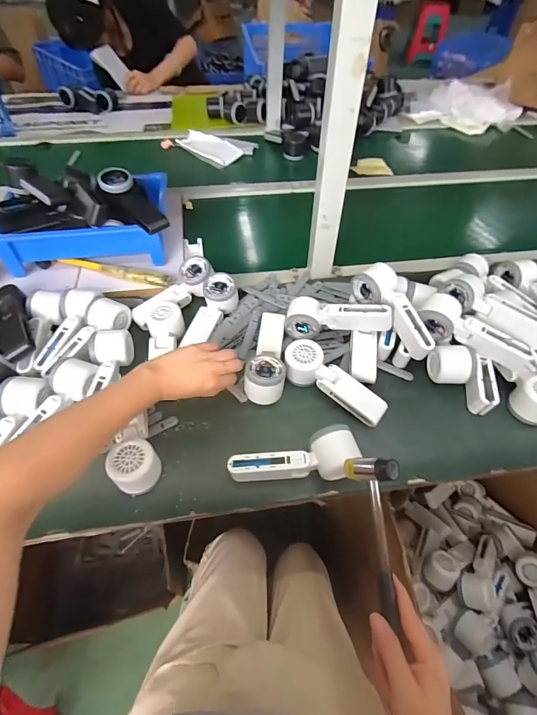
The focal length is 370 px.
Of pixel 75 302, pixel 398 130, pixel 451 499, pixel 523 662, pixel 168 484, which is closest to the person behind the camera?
pixel 168 484

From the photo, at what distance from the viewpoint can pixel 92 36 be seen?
132.8 centimetres

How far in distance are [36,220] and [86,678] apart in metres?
1.084

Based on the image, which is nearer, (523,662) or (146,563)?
(523,662)

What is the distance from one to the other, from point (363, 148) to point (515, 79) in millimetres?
639

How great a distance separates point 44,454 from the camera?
0.349 meters

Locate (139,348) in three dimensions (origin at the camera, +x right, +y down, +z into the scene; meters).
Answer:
(-0.226, -0.015, 0.640)

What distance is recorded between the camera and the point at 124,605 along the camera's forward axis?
1003 mm

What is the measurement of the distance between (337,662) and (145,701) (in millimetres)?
266

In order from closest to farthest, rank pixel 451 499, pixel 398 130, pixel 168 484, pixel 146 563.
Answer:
pixel 168 484
pixel 451 499
pixel 146 563
pixel 398 130

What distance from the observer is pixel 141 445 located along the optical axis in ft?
1.526

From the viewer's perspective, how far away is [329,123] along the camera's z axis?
1.649 ft

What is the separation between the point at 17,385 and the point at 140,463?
0.229 meters

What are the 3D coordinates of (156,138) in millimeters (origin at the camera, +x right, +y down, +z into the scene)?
(-343, -671, 1122)

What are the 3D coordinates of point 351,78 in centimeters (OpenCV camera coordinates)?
(10.4, -35.2, 46.3)

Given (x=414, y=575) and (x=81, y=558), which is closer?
(x=414, y=575)

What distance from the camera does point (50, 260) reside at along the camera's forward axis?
2.329 ft

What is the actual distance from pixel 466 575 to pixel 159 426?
666mm

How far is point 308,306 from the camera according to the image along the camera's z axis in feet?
1.983

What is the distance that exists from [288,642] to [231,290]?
57.0 cm

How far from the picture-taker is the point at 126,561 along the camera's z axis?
104.8 cm

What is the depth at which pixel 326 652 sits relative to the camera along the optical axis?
1.790ft

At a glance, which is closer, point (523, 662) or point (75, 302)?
point (75, 302)
